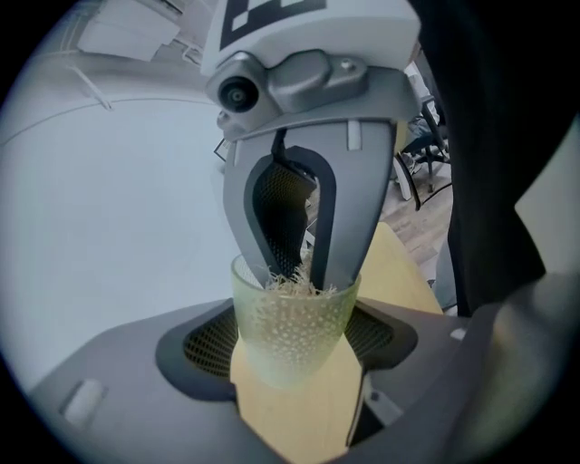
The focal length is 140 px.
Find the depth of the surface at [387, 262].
22.8 centimeters.
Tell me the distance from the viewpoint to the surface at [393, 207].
112.7 centimeters.
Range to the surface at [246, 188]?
9.6 centimeters.
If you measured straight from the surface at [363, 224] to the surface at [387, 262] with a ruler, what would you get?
23.5 centimeters.
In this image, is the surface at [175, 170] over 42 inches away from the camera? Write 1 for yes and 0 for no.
0
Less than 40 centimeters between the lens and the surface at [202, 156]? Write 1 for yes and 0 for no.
0
